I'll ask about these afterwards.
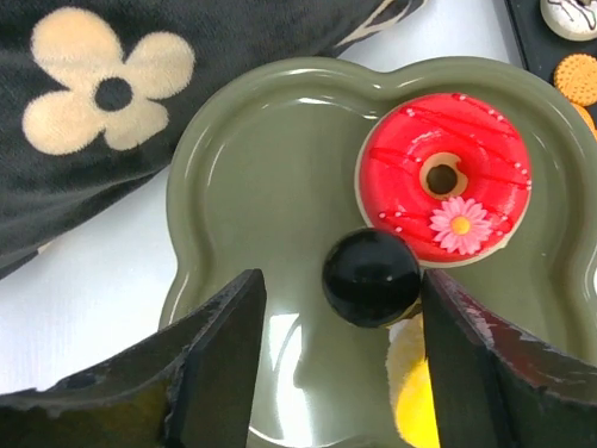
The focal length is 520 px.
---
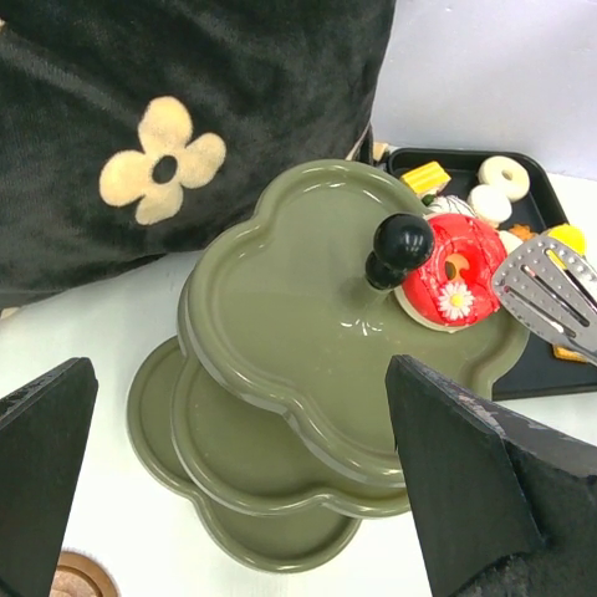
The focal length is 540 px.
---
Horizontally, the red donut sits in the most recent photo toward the right.
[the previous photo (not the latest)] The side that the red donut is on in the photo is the right.
